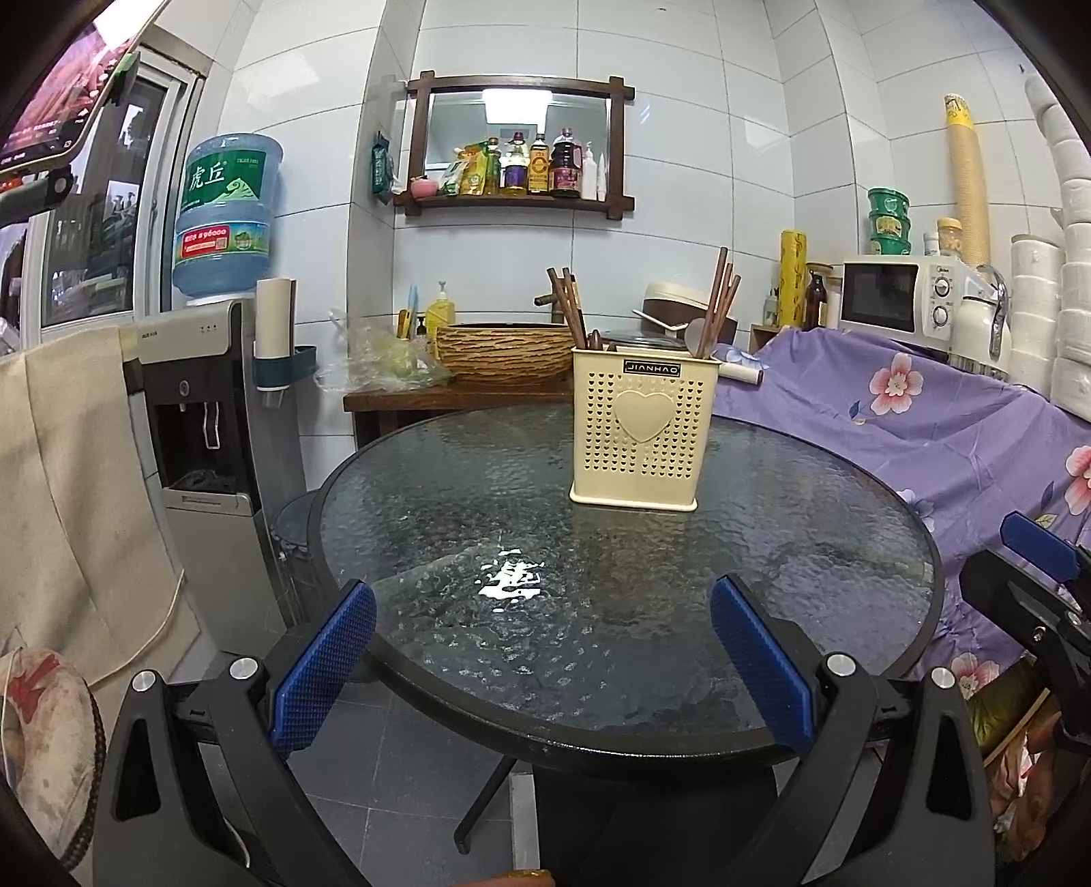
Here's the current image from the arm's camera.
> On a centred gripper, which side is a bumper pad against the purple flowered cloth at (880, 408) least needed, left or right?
left
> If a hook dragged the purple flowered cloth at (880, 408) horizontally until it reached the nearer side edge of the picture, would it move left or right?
right
